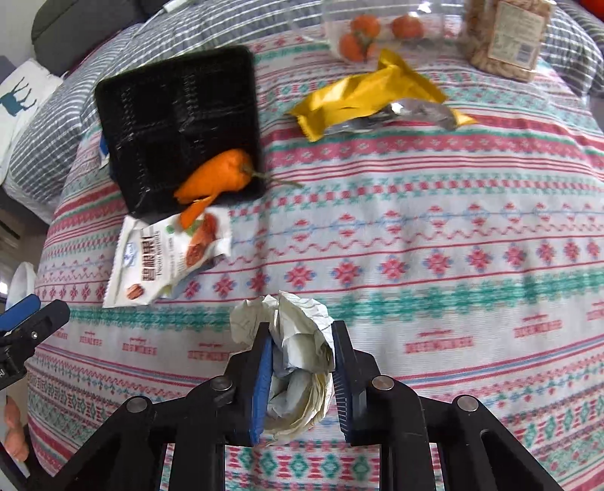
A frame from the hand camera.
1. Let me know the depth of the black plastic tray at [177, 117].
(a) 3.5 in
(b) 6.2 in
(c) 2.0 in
b
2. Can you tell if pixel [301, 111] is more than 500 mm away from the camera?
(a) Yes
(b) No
b
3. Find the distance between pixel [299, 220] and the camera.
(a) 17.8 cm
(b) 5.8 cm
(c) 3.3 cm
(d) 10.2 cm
a
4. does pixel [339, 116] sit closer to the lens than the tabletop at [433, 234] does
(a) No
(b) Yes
a
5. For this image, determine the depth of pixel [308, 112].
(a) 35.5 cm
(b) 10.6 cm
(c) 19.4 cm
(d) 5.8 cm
c
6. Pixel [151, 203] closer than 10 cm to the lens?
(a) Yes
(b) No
b
